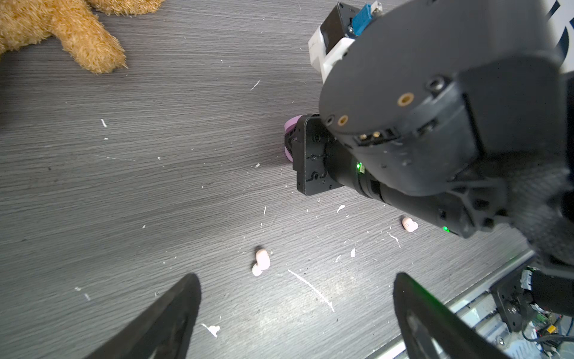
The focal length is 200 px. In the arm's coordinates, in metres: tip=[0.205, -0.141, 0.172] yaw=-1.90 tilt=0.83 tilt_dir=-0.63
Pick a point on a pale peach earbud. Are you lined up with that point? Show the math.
Pale peach earbud: at (260, 262)
Where the gripper would land, going straight down: (250, 259)
Error right in the picture ≈ 0.010 m
Error up in the picture ≈ -0.002 m
Picture right, in the arm's axes = (cos(yaw), sin(yaw)) = (cos(-1.90), sin(-1.90)) = (-0.323, -0.946)
Picture up, in the arm's axes = (-sin(yaw), cos(yaw)) = (0.946, -0.323)
Move = error right × picture right + error up × picture up = 0.010 × (-0.323, -0.946) + (-0.002) × (0.946, -0.323) = (-0.005, -0.009) m
New position = tip + move = (0.205, -0.141) + (-0.005, -0.009) = (0.200, -0.150) m
Length of the move = √((-0.005)² + (-0.009)²) = 0.010 m
Lined up (within 0.02 m)? 0.010 < 0.02, so yes
